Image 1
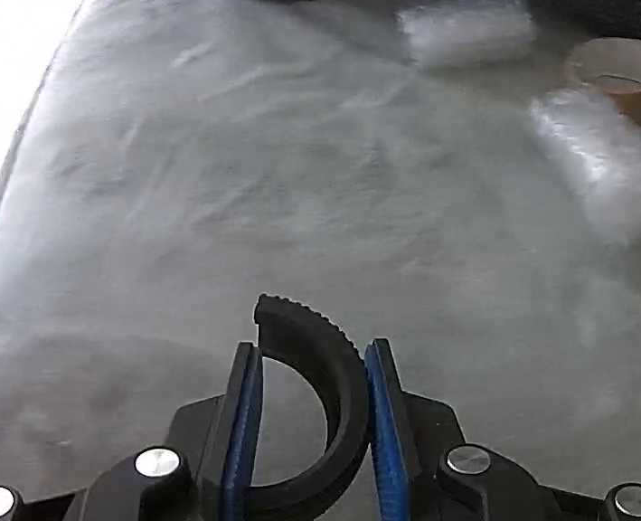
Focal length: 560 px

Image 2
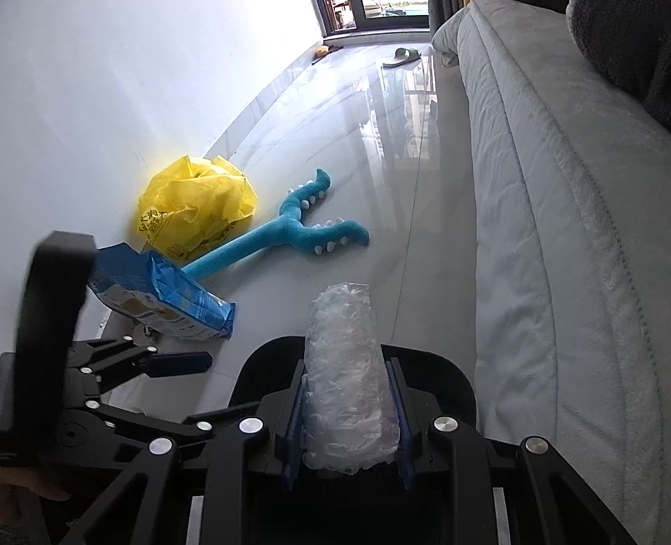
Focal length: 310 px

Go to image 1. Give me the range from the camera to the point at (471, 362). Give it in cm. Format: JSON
{"result_cm": 15.4}
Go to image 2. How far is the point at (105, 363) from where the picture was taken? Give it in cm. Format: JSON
{"result_cm": 14.8}
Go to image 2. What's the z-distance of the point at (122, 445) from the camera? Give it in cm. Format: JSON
{"result_cm": 9.2}
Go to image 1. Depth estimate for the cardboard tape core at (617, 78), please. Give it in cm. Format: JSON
{"result_cm": 20.5}
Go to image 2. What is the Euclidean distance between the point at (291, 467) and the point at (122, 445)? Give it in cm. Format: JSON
{"result_cm": 8.8}
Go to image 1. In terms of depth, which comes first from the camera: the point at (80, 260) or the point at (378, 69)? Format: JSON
{"result": "point at (80, 260)"}
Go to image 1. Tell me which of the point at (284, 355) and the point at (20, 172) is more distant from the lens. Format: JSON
{"result": "point at (20, 172)"}
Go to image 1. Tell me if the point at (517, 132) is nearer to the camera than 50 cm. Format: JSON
{"result": true}
